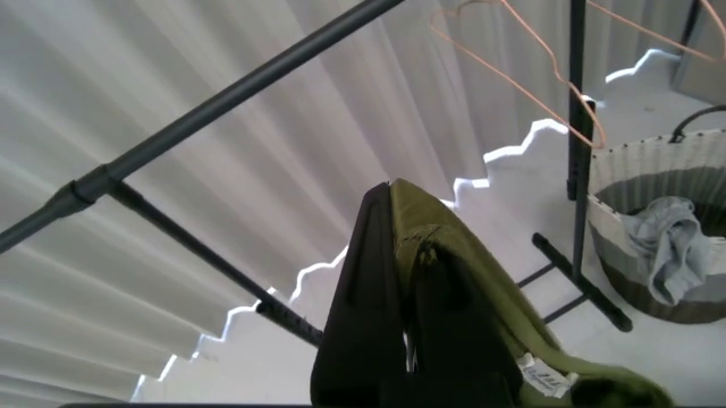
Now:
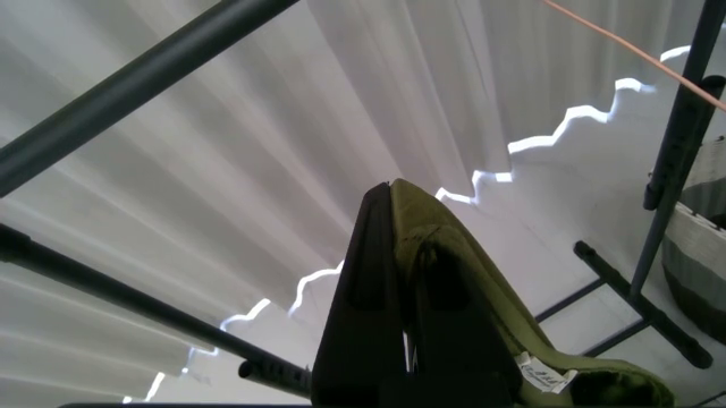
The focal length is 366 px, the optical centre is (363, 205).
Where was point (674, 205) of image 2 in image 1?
[587, 196]
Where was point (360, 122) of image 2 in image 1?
[350, 133]
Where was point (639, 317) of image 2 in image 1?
[580, 293]
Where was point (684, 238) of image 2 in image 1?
[598, 223]
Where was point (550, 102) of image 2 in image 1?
[517, 117]
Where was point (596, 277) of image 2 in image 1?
[548, 262]
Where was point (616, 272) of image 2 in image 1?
[564, 257]
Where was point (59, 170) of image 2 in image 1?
hidden
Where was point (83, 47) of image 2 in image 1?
[135, 73]
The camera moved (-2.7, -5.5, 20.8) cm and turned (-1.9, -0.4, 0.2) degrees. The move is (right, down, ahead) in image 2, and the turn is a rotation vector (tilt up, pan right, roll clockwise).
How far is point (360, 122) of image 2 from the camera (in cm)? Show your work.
Same point in image 1: (350, 133)
Lens distortion: small
Corrected for the turn = (350, 133) rotated by (1.9, 0.4, -0.2) degrees = (352, 120)
Parallax in x = 352 - 360 = -8 px, too small to triangulate
Estimated depth ≈ 107.8 cm
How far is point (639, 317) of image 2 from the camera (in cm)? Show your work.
Same point in image 1: (580, 293)
Lens distortion: small
Corrected for the turn = (580, 293) rotated by (1.9, 0.4, -0.2) degrees = (582, 280)
Parallax in x = 582 - 639 = -57 px
Pixels from centre = 582 - 363 = 219 px
Depth = (focal length × move right - pixels from centre × move ahead) / parallax = (366 × (-2.7) - 219 × 20.8) / (-57) = (-988.2 - 4555.2) / (-57) = -5543.4 / (-57) = 97.3 cm
